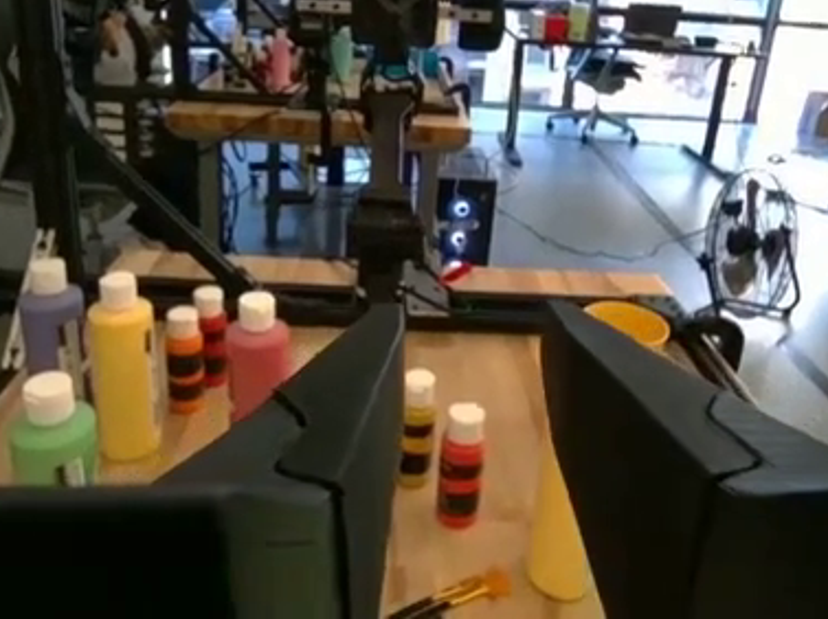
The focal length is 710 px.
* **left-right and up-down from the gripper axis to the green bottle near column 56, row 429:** 23 centimeters left / 21 centimeters down
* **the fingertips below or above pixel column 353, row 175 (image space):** below
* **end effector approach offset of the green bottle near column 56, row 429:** 26 centimeters
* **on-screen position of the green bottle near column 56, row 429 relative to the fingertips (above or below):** below
